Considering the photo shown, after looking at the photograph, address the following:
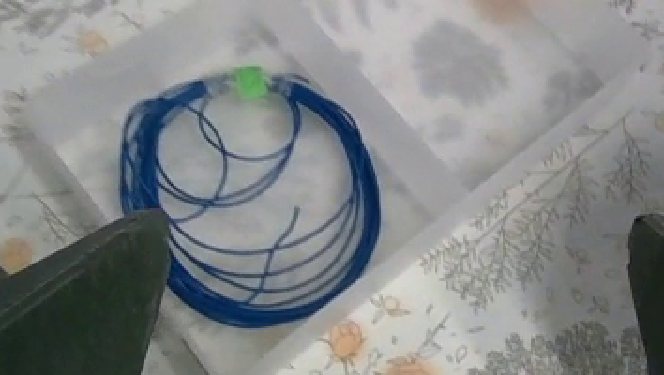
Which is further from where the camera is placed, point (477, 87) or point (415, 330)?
point (477, 87)

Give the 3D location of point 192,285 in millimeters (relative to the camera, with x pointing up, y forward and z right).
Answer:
(-48, 417, -69)

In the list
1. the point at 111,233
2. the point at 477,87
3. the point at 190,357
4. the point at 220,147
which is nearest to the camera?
the point at 111,233

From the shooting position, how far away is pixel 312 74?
47.1 centimetres

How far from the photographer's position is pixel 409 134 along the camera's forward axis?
0.463 meters

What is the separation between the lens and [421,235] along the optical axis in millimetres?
396

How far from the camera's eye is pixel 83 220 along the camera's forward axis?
0.435 m

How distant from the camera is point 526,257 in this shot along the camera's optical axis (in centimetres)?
44.0

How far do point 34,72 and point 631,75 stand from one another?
0.343 metres

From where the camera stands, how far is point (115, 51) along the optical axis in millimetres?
418

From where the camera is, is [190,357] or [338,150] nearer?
[190,357]

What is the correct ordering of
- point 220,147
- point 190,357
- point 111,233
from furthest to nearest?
point 220,147 → point 190,357 → point 111,233

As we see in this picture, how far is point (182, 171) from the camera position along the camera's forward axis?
0.442m

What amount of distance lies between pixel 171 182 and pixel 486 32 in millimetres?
212

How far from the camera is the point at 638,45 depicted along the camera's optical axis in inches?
17.24

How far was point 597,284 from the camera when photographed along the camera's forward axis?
43.6 centimetres

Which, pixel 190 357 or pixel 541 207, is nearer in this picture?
pixel 190 357

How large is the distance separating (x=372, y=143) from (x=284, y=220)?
0.068m

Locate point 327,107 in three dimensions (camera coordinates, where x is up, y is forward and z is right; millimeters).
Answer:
(45, 452, -2)

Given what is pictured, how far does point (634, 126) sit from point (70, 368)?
429mm

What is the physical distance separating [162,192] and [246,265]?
0.198 ft

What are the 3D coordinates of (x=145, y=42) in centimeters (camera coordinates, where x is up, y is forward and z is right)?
(7.6, 42.6, -9.6)

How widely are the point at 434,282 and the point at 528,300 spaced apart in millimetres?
52
